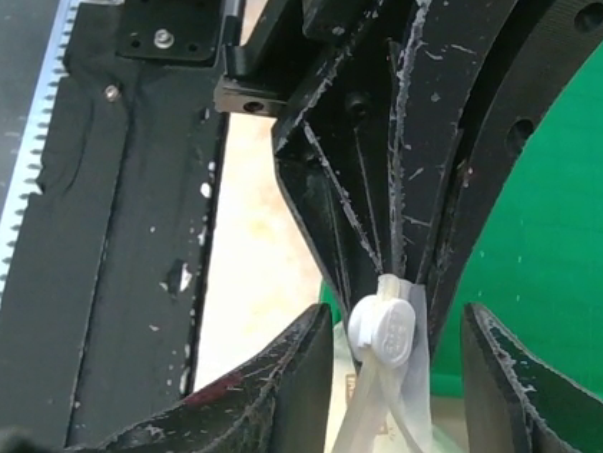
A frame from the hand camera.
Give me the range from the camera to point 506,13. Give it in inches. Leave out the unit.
4.8
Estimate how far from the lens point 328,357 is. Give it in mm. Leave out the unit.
134
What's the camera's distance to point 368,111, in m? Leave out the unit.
0.163
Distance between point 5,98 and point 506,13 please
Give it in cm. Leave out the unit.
42.1
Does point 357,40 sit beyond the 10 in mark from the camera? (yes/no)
no
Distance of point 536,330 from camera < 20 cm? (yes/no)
no
